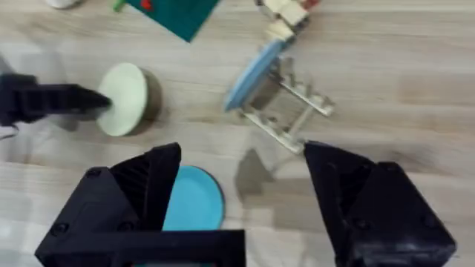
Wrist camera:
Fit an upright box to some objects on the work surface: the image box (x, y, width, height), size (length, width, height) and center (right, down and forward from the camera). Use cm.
white round object: [97, 63, 51, 73]; [11.4, 8.9, 2.2]; [-17.8, -5.4, 43.0] cm

